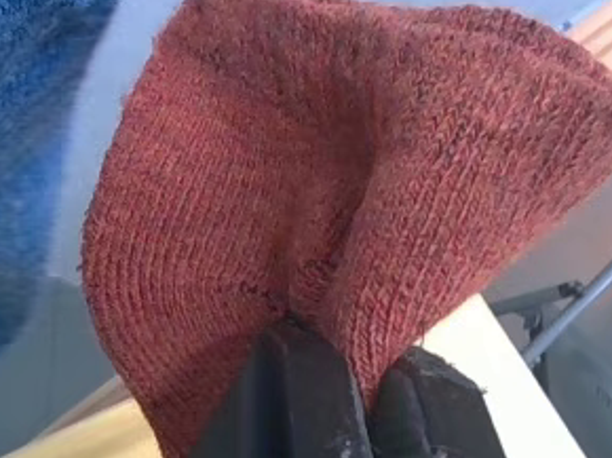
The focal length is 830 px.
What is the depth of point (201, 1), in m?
0.115
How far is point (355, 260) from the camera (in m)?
0.089
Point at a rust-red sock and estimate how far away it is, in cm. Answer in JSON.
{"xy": [328, 205], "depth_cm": 10.2}
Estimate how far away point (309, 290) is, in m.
0.100
